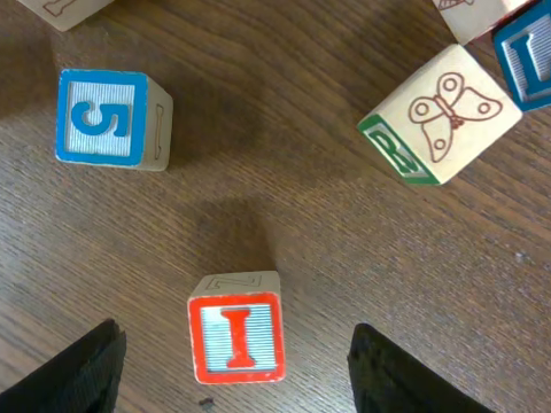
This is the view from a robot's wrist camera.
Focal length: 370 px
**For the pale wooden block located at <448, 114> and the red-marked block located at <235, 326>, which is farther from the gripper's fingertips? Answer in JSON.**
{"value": "pale wooden block"}

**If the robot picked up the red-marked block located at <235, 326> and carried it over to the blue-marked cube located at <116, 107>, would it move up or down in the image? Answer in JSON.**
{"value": "up"}

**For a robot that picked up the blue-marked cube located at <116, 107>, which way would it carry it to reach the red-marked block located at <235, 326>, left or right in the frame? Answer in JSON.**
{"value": "right"}

